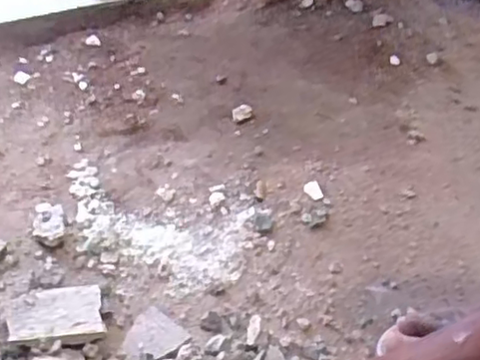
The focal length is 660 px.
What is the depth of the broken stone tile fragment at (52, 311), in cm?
65.9
